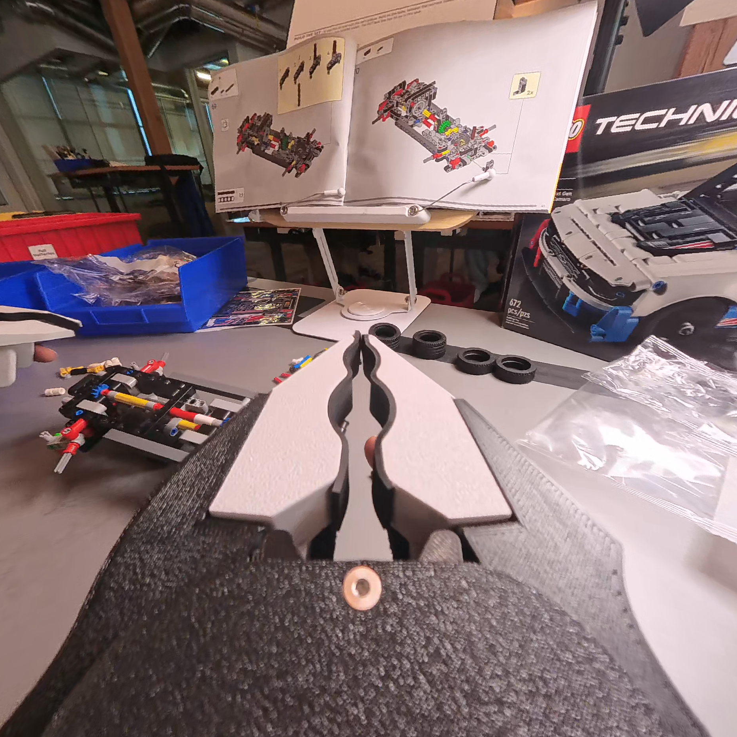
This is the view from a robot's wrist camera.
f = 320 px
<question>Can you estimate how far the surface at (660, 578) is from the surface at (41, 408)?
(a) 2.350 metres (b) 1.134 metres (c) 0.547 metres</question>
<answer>c</answer>
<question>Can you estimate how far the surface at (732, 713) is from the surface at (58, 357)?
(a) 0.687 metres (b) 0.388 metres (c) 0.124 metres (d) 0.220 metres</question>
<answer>a</answer>
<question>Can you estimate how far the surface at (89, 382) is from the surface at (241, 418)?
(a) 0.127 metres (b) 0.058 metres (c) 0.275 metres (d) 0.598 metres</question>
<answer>c</answer>
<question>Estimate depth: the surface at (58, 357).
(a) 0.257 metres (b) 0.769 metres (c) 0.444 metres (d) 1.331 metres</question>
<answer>c</answer>
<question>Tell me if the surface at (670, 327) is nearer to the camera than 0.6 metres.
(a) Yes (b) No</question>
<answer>a</answer>
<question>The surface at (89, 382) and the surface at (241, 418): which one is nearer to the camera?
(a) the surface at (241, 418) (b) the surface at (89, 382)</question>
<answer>a</answer>
